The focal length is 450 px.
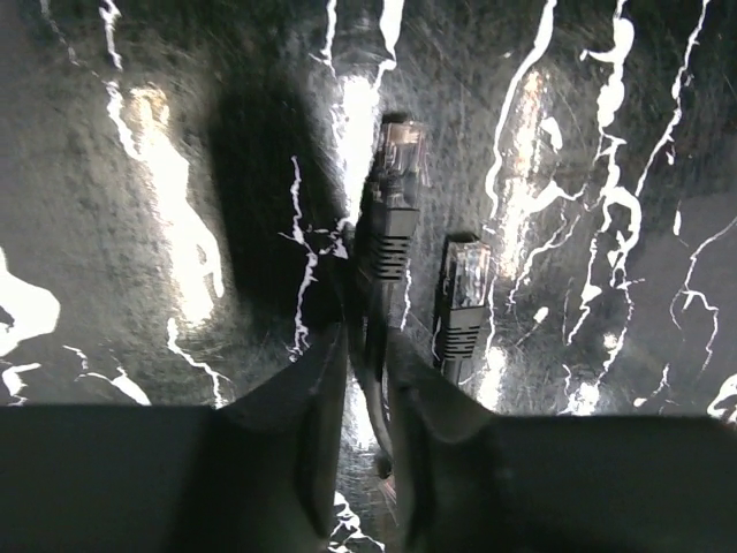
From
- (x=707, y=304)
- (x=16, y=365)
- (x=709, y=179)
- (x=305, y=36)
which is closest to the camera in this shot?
(x=305, y=36)

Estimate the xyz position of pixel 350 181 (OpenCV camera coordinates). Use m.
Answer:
(-0.006, -0.028, 0.128)

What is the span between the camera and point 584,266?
16.4 cm

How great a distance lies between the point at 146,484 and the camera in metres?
0.03

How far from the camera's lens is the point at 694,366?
8.32 inches

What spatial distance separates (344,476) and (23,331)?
0.420ft

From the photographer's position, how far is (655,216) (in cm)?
16.1

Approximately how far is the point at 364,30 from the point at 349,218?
0.05 metres

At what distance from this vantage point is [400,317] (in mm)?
155

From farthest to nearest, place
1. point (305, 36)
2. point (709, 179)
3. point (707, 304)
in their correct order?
point (707, 304) → point (709, 179) → point (305, 36)

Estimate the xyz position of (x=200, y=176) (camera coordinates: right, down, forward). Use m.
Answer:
(-0.044, -0.027, 0.117)

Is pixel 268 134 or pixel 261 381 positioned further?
pixel 261 381

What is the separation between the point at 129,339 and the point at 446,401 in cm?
10.2

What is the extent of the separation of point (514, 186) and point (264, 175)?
0.251 feet

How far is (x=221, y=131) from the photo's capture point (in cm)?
11.3

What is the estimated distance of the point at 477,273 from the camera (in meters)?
0.15

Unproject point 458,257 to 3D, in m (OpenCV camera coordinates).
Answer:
(0.028, -0.007, 0.143)

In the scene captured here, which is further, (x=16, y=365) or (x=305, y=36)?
(x=16, y=365)

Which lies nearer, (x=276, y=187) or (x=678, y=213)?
(x=276, y=187)

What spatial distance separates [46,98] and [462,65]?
0.10 metres

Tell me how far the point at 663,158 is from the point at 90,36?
0.555ft

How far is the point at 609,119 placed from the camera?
0.14 m

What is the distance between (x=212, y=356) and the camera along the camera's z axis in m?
0.14
